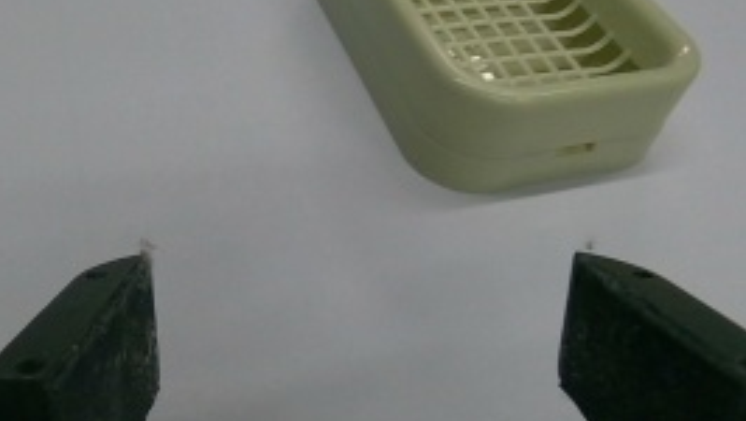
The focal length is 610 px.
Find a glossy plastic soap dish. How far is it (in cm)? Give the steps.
Pixel: (500, 49)
Opposite edges: (349, 57), (699, 57)
Size in the image = 699 - 349 = 350 px
Real size ~ 10.3 cm
Distance = focal length * real size / size in the image = 610 * 10.3 / 350 = 18.0 cm
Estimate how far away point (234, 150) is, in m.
0.178
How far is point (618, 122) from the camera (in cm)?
17.2
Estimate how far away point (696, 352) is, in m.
0.072
